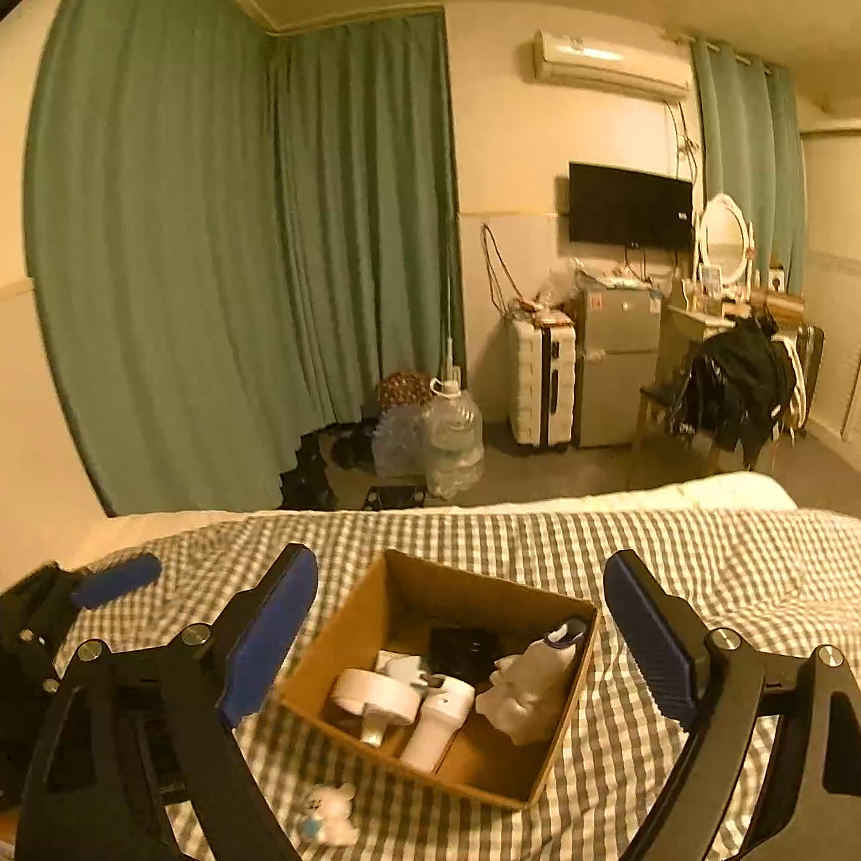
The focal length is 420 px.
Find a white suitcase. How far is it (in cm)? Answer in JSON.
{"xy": [540, 384], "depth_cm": 180.7}
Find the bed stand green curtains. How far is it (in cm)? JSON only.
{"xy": [227, 256], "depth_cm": 130.6}
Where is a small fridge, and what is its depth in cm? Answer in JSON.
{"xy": [617, 363], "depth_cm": 180.1}
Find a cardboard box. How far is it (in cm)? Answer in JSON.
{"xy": [328, 633], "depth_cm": 30.7}
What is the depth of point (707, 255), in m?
1.825
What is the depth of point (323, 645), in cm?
30.0
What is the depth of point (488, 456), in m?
2.003
